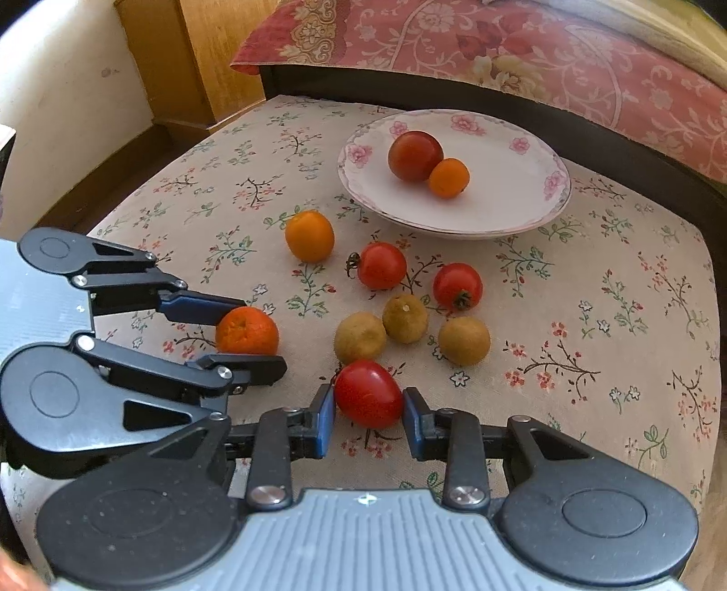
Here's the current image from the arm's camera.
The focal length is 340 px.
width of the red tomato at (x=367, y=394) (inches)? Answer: 1.0 in
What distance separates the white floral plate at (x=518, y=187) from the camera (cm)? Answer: 24.0 cm
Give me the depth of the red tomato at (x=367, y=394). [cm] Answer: 13.5 cm
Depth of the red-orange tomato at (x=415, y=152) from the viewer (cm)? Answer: 22.9 cm
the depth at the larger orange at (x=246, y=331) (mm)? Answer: 168 mm
